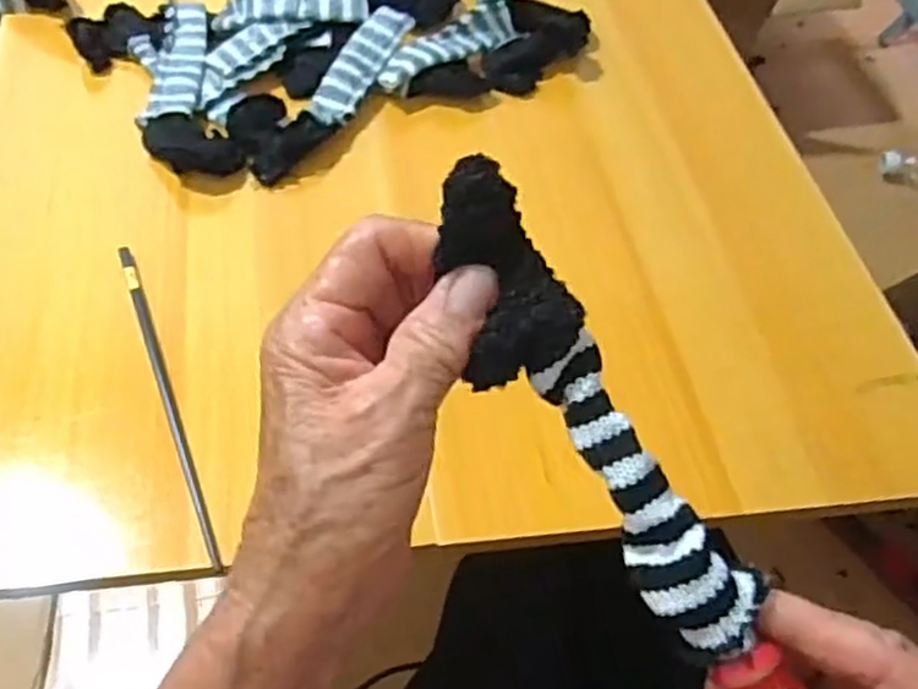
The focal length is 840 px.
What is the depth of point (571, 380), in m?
0.241
